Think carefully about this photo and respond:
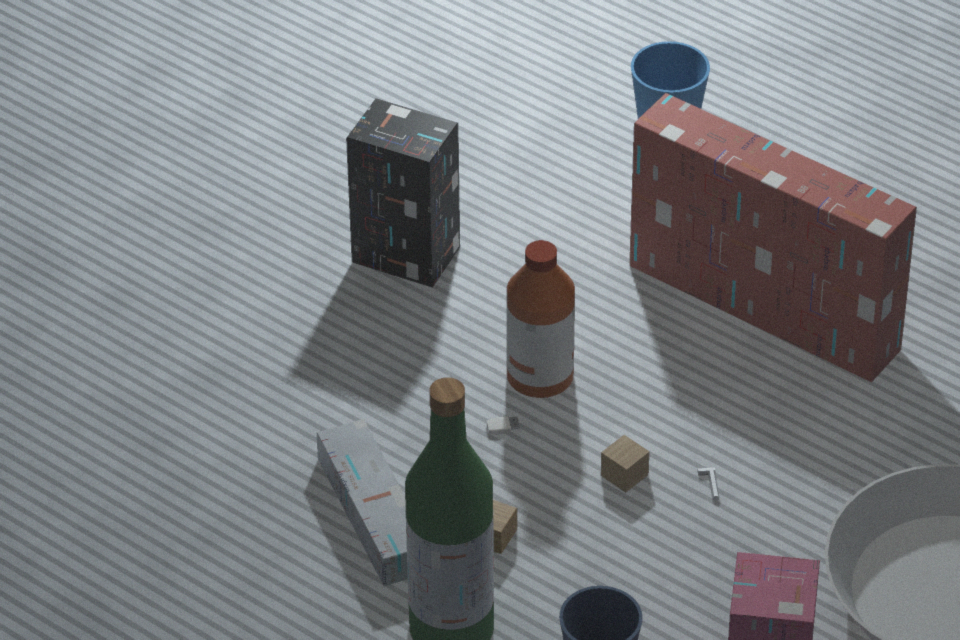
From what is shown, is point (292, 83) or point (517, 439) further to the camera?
point (292, 83)

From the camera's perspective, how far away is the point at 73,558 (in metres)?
3.157

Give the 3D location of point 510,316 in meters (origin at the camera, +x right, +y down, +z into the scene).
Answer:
(0.029, -0.003, 3.250)

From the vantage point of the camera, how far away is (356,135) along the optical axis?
332.6cm

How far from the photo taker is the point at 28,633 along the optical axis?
10.146 ft

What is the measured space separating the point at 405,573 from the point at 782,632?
1.434 feet

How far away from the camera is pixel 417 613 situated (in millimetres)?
3046

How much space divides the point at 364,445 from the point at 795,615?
1.792ft

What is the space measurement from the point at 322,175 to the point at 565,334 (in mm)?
402

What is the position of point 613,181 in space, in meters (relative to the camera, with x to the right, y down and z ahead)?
(0.136, -0.141, 3.524)

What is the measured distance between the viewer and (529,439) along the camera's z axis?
3262mm

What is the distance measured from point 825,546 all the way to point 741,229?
0.355 meters

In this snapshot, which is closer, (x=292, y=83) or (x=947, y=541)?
(x=947, y=541)

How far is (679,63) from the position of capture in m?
3.546

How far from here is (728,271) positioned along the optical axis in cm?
334.5

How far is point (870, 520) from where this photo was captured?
315.7 centimetres

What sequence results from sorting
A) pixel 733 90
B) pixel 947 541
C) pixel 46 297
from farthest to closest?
pixel 733 90
pixel 46 297
pixel 947 541
